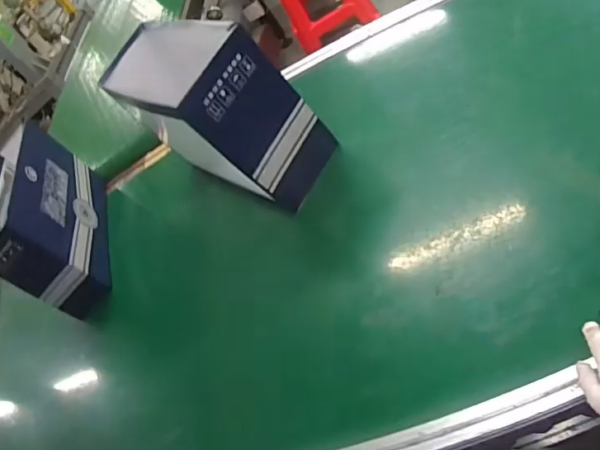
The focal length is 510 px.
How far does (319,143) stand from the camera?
90.7 centimetres

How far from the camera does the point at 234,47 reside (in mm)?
728

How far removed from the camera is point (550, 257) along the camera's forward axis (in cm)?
62.6

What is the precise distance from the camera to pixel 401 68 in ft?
3.08

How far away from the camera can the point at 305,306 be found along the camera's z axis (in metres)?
0.86

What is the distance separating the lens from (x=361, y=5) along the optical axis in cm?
212.2

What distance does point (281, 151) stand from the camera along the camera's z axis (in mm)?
859

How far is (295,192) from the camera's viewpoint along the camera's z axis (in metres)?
0.92
